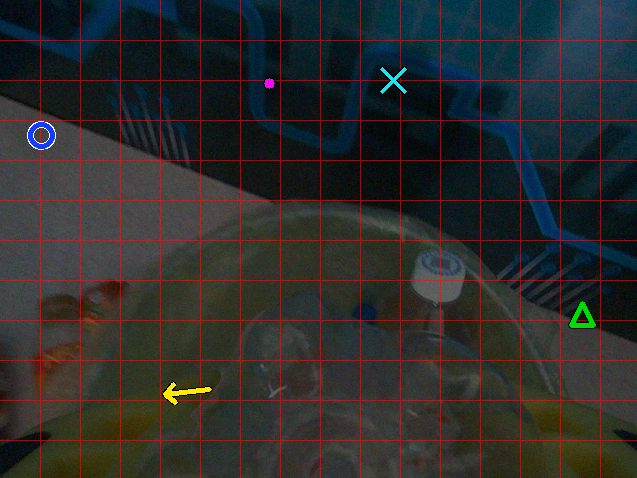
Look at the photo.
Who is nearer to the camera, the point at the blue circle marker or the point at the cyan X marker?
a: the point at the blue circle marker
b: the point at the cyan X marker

b

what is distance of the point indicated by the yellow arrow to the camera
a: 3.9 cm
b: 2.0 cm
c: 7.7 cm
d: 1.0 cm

c

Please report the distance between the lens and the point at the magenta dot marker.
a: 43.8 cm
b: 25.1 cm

a

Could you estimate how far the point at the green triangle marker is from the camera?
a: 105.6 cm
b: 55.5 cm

b

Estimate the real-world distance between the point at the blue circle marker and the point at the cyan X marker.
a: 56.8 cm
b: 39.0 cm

a

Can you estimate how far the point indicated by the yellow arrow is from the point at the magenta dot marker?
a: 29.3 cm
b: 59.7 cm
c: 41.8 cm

c

